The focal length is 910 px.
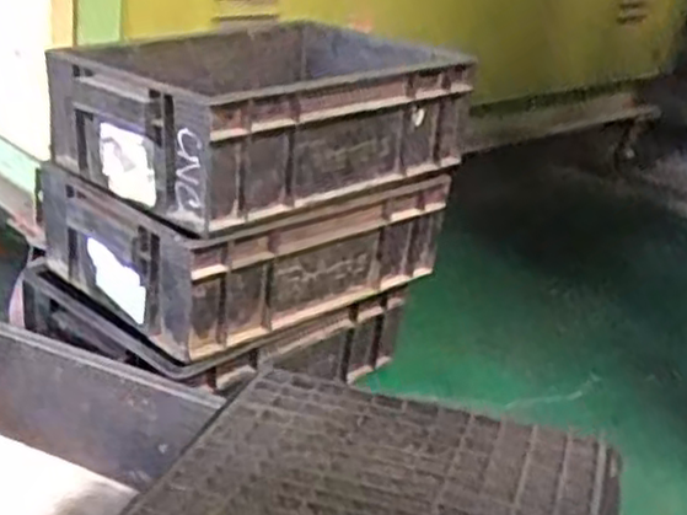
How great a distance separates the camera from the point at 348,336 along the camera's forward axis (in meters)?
0.95

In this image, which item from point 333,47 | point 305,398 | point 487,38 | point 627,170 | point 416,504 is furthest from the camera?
point 627,170

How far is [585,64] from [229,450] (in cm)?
123.9

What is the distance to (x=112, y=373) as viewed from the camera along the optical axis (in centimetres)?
75.9

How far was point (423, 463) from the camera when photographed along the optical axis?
1.680 ft

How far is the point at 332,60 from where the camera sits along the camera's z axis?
106.7 centimetres

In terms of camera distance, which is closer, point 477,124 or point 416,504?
point 416,504

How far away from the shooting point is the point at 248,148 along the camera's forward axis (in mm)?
728

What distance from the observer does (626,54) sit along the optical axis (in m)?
1.66

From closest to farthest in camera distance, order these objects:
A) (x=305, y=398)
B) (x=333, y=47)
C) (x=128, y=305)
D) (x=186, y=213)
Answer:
(x=305, y=398) → (x=186, y=213) → (x=128, y=305) → (x=333, y=47)

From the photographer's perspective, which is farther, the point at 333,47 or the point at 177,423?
the point at 333,47

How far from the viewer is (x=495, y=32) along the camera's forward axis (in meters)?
1.36

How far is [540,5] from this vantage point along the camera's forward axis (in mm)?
1408

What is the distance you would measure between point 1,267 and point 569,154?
3.280 feet

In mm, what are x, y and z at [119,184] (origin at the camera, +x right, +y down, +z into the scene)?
(-199, -65, 801)

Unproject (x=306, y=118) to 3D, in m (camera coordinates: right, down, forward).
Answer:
(-0.031, -0.117, 0.767)

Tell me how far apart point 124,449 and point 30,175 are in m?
0.34

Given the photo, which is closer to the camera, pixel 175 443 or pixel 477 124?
pixel 175 443

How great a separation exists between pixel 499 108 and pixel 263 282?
777 mm

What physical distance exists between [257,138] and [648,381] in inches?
26.56

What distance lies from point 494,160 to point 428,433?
1.04 metres

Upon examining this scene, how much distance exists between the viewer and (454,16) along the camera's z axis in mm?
1292

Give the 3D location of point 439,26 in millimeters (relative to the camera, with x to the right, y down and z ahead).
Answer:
(133, -322, 1275)
